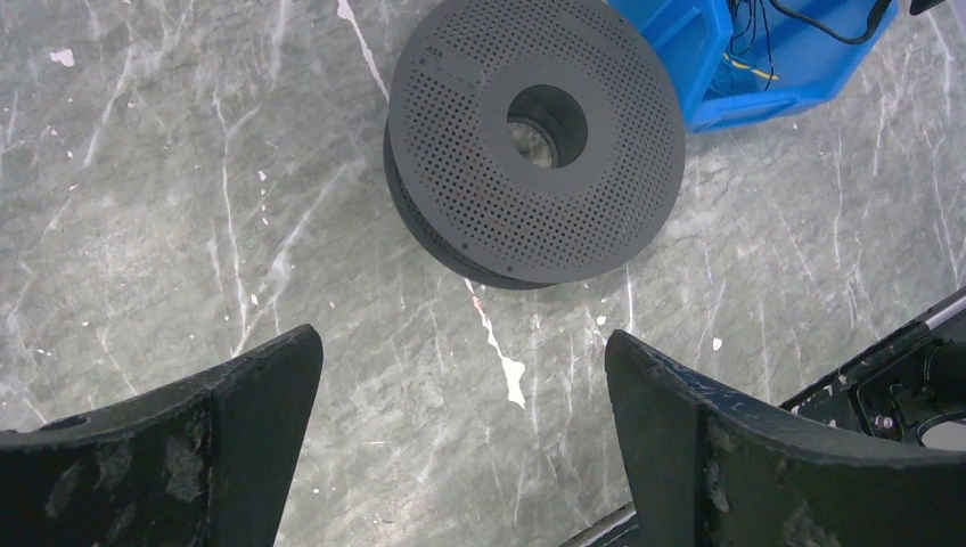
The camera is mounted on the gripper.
Q: For a person standing where the camera is and facing the same way, which hand, right or left, is farther from the blue bin at (686, 27)?
A: left
Q: Nudging the blue bin at (686, 27) so it sits further from the image's vertical centre line means moving it which way, left or right?
A: right
